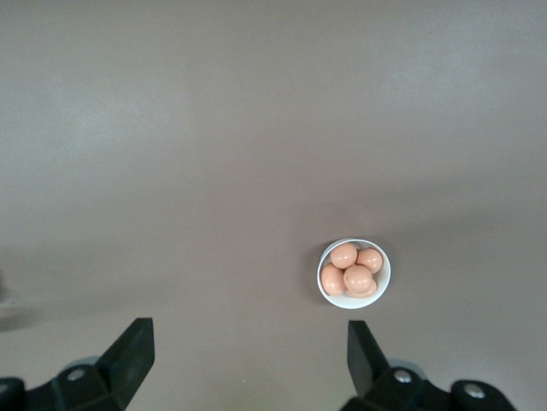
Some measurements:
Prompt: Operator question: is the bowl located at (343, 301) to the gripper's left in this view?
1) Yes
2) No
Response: 2

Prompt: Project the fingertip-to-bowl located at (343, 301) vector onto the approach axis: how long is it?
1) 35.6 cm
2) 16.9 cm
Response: 1

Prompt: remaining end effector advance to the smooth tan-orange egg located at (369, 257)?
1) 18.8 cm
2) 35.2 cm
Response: 2

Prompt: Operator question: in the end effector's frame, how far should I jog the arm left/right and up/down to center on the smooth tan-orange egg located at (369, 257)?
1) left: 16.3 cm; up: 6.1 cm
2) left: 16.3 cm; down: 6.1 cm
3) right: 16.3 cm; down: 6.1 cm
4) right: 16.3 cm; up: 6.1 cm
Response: 3

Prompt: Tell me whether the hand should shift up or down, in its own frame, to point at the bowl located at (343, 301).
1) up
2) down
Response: 2

